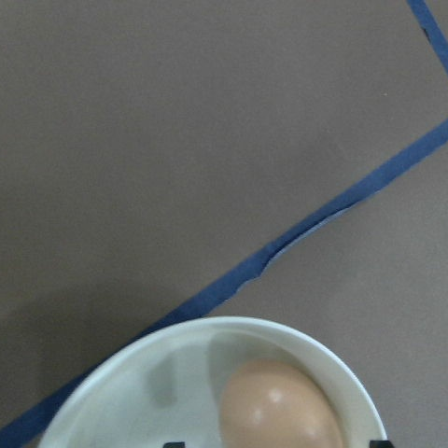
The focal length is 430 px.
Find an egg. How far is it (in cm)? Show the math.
Location: (272, 406)
Edges: (220, 403), (329, 403)
Size in the image = 329 − 220 = 109 px
Real size ≈ 4.4 cm
Depth = focal length × real size / size in the image = 430 × 4.4 / 109 = 17.4 cm
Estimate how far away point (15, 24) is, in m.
0.173
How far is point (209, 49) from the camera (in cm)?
19.3
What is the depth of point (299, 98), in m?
0.203
